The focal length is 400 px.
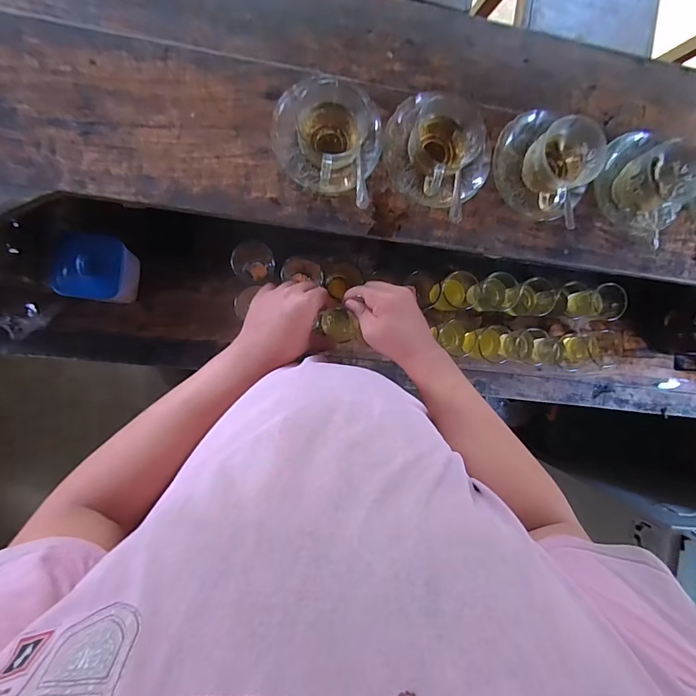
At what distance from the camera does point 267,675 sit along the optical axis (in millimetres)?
179

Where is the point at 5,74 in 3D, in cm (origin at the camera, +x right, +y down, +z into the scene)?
(-40.2, -32.0, 46.8)

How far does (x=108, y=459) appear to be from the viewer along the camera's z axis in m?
0.397

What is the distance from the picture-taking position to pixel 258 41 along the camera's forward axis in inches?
25.19

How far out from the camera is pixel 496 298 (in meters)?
0.668

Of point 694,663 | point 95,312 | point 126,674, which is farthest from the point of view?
point 95,312

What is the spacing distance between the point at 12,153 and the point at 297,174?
1.100 ft

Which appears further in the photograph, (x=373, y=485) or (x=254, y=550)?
(x=373, y=485)

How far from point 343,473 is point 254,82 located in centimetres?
48.6

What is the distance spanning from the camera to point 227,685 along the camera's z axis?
0.175 meters

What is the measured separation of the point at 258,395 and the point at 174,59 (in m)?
0.425

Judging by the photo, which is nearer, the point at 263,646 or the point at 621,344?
the point at 263,646

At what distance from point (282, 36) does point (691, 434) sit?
156.5 cm

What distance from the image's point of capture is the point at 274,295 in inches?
20.39

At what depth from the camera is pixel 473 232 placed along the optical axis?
1.782 ft

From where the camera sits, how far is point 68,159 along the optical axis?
480 mm

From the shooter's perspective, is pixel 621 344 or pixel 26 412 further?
pixel 26 412

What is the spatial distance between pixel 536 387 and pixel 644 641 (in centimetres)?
49.0

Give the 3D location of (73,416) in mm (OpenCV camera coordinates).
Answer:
(-917, 230, 1335)

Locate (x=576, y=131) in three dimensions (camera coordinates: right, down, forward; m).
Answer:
(0.287, -0.272, 0.500)

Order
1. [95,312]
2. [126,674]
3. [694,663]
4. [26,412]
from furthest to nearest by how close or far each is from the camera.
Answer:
[26,412], [95,312], [694,663], [126,674]

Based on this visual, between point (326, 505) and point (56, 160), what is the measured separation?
0.515 m

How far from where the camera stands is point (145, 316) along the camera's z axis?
0.613 m
